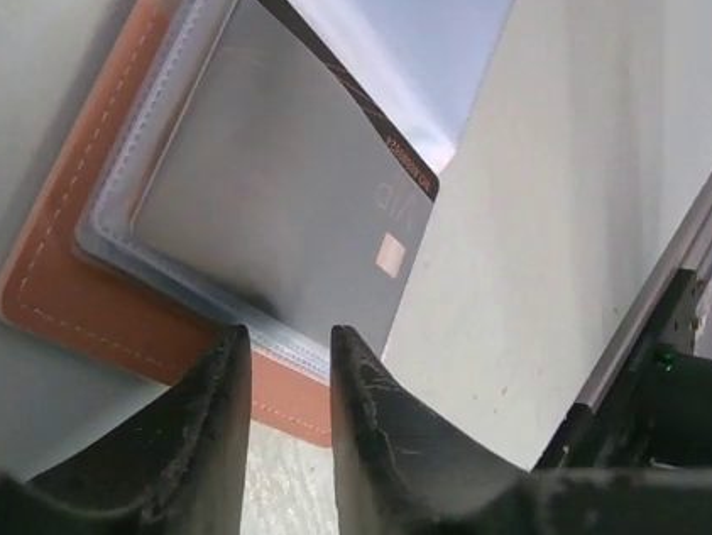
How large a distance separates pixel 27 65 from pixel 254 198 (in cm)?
4.8

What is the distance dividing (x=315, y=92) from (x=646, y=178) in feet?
0.99

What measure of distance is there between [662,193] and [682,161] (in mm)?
44

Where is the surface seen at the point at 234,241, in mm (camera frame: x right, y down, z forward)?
(-23, -5, 136)

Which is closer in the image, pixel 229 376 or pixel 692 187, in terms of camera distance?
pixel 229 376

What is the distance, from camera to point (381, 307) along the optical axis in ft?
0.60

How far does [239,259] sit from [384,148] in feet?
0.17

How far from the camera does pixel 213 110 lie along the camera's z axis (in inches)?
5.01

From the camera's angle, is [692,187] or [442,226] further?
[692,187]

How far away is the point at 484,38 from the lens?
202 mm

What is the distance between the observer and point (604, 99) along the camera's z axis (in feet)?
1.08

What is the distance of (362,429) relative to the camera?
0.09m

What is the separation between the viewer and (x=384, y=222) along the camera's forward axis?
0.580ft

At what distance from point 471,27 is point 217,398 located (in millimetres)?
134

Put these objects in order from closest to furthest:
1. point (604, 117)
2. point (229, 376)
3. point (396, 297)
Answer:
1. point (229, 376)
2. point (396, 297)
3. point (604, 117)

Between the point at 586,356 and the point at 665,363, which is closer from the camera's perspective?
the point at 586,356

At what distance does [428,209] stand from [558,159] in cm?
12.2

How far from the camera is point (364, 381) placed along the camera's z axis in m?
0.11

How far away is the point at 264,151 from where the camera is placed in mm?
139

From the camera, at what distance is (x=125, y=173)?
0.380 feet

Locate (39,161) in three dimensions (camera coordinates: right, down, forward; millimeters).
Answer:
(-50, -17, 111)

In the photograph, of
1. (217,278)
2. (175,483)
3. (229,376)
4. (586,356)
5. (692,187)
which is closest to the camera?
(175,483)

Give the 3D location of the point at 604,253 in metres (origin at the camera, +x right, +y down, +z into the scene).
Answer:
(0.118, -0.007, 0.360)
